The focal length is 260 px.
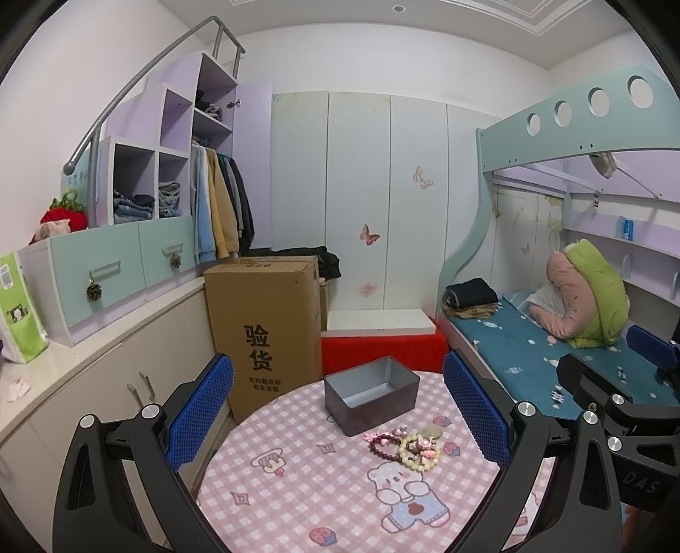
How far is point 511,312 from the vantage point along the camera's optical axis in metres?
1.485

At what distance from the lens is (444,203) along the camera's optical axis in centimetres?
157.1

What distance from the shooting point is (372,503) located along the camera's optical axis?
0.247 meters

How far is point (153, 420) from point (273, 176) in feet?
5.580

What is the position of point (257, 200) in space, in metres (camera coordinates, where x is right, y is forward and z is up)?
(-0.488, 1.526, 0.510)

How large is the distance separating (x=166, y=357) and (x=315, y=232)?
1172mm

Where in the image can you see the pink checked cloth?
(298,468)

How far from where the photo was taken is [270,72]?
135.6 centimetres

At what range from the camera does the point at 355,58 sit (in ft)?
4.345

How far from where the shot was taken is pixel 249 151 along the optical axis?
1433 mm

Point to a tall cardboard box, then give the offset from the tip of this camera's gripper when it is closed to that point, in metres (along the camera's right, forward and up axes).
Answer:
(266,323), offset (-0.280, 0.894, -0.128)

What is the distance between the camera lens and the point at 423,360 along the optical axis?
1.463m

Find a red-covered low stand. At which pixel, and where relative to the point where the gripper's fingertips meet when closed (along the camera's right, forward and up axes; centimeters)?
(383, 349), offset (26.8, 131.3, -34.0)

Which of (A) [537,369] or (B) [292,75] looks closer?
(A) [537,369]

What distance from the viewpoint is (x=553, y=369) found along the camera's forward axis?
0.844 meters

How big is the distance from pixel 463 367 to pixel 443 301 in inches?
66.78

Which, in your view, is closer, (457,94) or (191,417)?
(191,417)

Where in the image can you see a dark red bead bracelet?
[377, 442]

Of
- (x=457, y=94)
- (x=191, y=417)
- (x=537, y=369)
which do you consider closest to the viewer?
(x=191, y=417)

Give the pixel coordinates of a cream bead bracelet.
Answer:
(419, 462)

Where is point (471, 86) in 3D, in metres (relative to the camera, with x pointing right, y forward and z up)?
(1.005, 1.337, 1.450)

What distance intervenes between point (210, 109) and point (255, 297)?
1.155 metres
